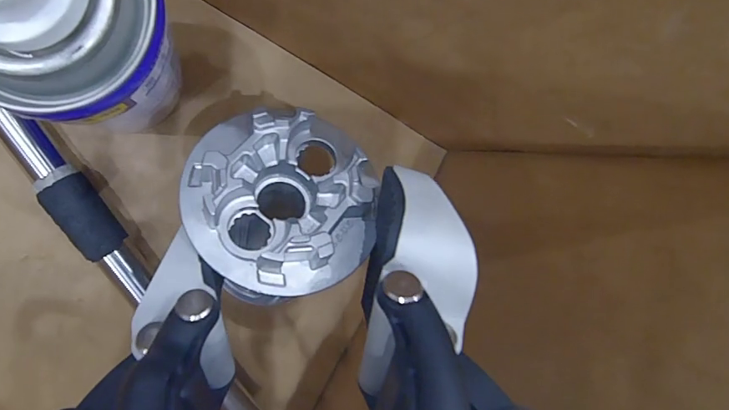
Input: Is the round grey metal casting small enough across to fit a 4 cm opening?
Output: nope
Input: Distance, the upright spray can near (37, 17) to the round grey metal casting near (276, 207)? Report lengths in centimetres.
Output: 6.9 cm
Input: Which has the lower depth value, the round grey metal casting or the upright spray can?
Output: the upright spray can
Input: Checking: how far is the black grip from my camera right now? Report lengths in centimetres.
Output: 14.8 cm
